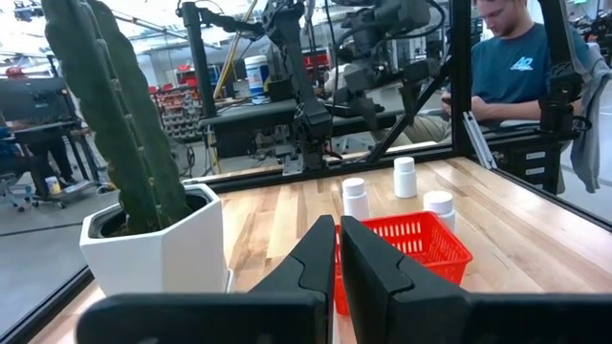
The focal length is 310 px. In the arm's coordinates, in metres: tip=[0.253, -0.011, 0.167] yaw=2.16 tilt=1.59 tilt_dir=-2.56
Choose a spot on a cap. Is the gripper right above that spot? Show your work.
Cap: pixel (436, 199)
Going straight down, the gripper lands: below the image
Offset right in the image ≈ 0.142 m
Offset up in the image ≈ 0.281 m
Image right, in the arm's axes = (cos(yaw), sin(yaw)) = (cos(2.16), sin(2.16)) = (-0.556, 0.831)
Image up, in the arm's axes = (-sin(yaw), cos(yaw)) = (-0.831, -0.556)
Move = offset right * image right + offset up * image up = 0.142 * (-0.556, 0.831) + 0.281 * (-0.831, -0.556) = (-0.312, -0.038) m
Goal = tip + move = (0.253, -0.011) + (-0.312, -0.038) = (-0.059, -0.049) m
Length of the move = sqrt((-0.312)^2 + (-0.038)^2) = 0.314 m
Lined up (within 0.02 m)? 0.314 >= 0.02, so no
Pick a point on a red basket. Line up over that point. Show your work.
Red basket: pixel (415, 230)
Going straight down, the gripper lands: below the image
Offset right in the image ≈ 0.110 m
Offset up in the image ≈ 0.272 m
Image right, in the arm's axes = (cos(yaw), sin(yaw)) = (cos(2.16), sin(2.16)) = (-0.556, 0.831)
Image up, in the arm's axes = (-sin(yaw), cos(yaw)) = (-0.831, -0.556)
Move = offset right * image right + offset up * image up = 0.110 * (-0.556, 0.831) + 0.272 * (-0.831, -0.556) = (-0.287, -0.060) m
Goal = tip + move = (0.253, -0.011) + (-0.287, -0.060) = (-0.034, -0.071) m
Length of the move = sqrt((-0.287)^2 + (-0.060)^2) = 0.293 m
Lined up before moving (within 0.02 m)? 0.293 >= 0.02, so no
